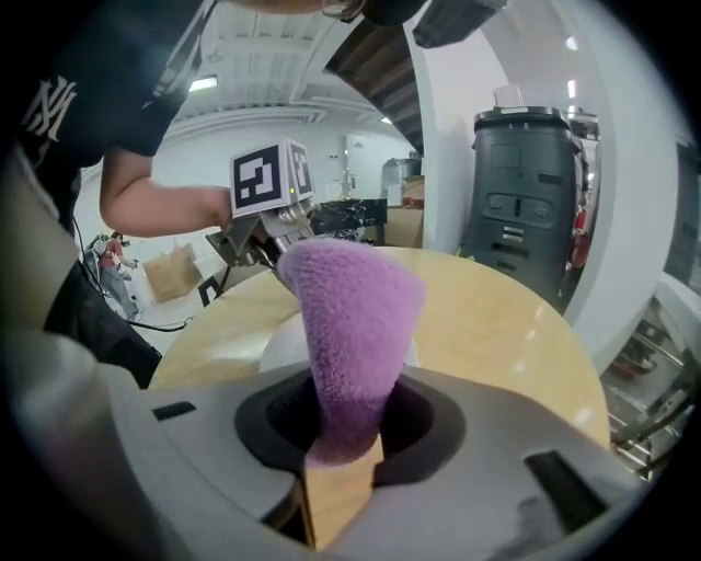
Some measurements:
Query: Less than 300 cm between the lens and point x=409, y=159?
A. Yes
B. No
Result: A. Yes
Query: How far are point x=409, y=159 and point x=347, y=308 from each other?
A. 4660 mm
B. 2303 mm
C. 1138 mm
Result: B. 2303 mm
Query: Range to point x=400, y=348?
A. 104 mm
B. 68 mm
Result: B. 68 mm
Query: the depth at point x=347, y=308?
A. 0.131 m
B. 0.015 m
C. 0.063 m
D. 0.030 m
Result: C. 0.063 m
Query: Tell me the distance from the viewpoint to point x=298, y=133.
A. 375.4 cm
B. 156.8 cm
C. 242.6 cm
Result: C. 242.6 cm
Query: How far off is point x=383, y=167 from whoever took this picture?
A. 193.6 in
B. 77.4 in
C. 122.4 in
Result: B. 77.4 in
